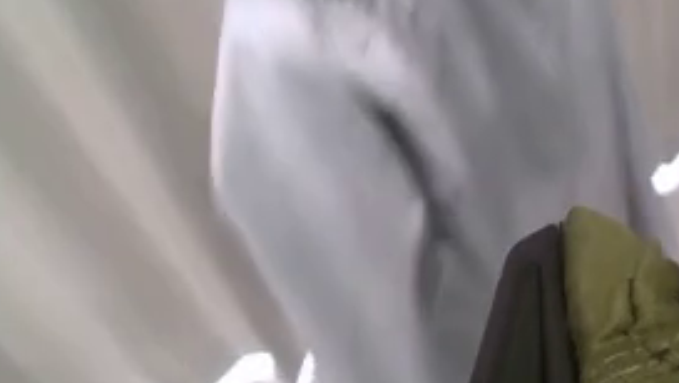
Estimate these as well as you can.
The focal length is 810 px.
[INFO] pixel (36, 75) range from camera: 1.01 m
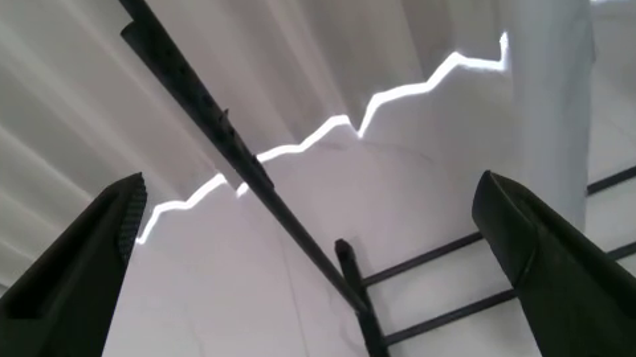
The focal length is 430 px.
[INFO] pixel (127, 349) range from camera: 1.06 m
